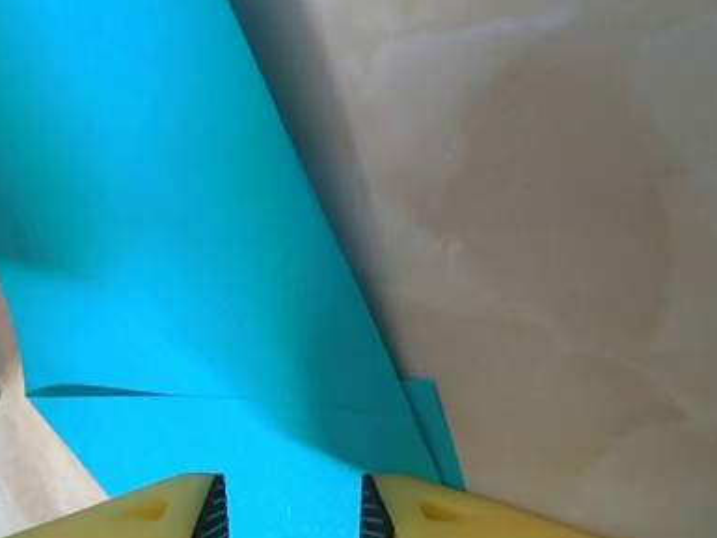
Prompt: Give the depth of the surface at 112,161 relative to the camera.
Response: ~11.0 centimeters

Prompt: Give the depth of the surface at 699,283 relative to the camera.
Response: ~6.1 centimeters

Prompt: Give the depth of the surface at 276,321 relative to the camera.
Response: ~9.7 centimeters

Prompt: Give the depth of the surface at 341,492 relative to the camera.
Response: ~10.0 centimeters

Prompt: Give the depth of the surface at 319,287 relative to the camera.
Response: ~8.9 centimeters

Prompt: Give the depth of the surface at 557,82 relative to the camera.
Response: ~6.3 centimeters

